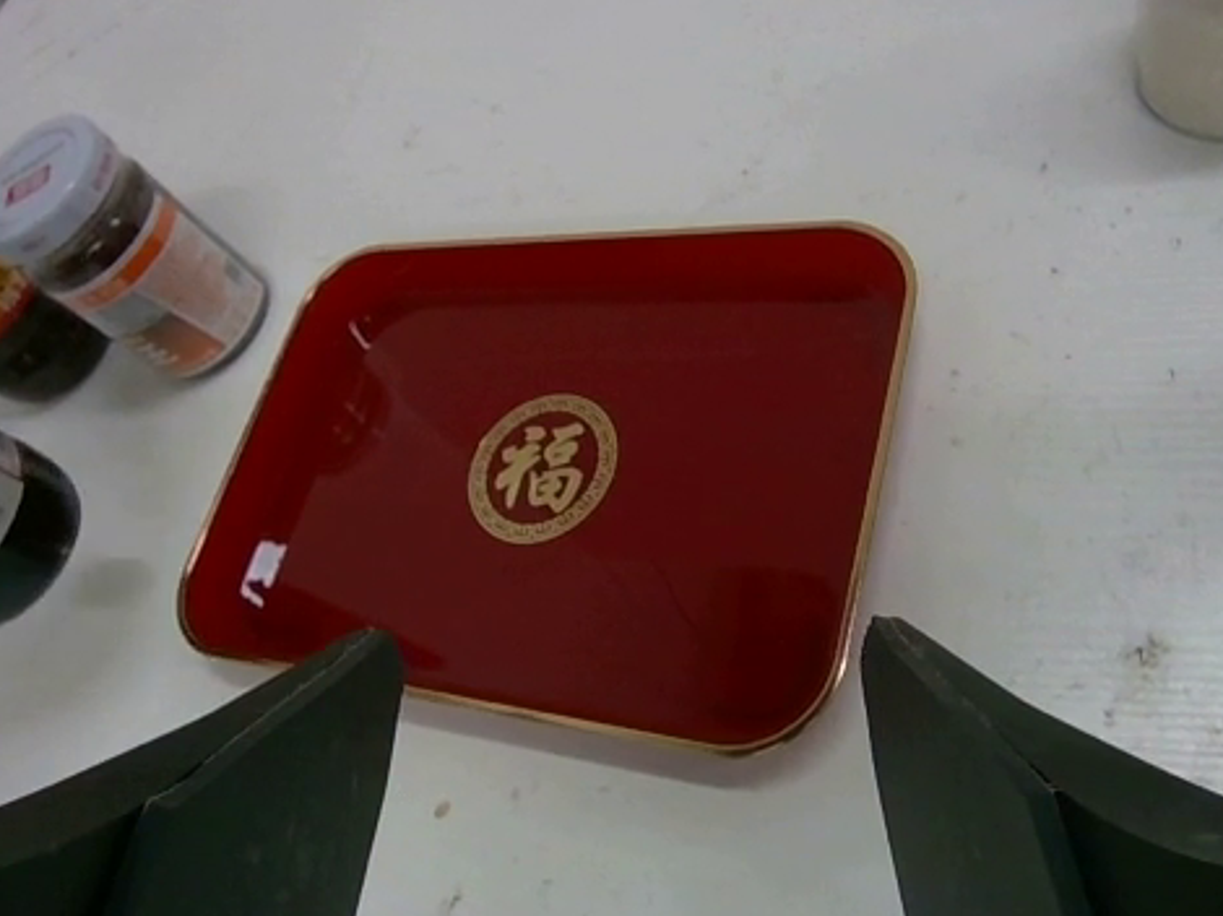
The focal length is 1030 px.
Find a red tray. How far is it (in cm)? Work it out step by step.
Pixel: (573, 464)
Edges: (498, 709), (586, 241)
Span in the image = sqrt((586 - 498)^2 + (709 - 241)^2) = 476 px
Real span ≈ 16.4 cm
Distance = focal length * real span / span in the image = 1030 * 16.4 / 476 = 35.5 cm
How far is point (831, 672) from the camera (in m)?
0.264
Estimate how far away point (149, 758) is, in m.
0.095
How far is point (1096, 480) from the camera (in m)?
0.273
